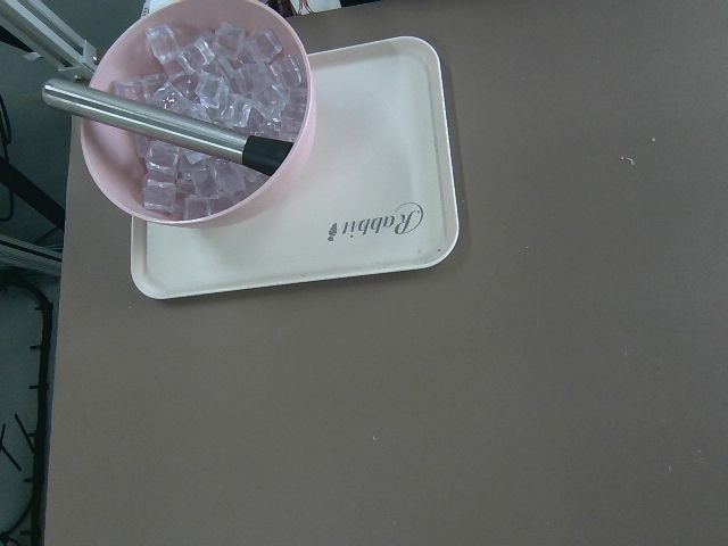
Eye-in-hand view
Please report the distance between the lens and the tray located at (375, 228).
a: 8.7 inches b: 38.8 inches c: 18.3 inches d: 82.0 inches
c

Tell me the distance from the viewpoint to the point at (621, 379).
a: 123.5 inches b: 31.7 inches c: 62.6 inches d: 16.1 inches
d

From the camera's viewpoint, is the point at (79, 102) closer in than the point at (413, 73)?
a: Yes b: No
a

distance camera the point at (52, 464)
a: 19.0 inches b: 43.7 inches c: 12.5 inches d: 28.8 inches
a

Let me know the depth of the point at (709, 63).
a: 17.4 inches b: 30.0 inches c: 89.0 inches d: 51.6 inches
a

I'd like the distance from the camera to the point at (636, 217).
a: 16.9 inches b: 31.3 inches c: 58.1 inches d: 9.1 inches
a

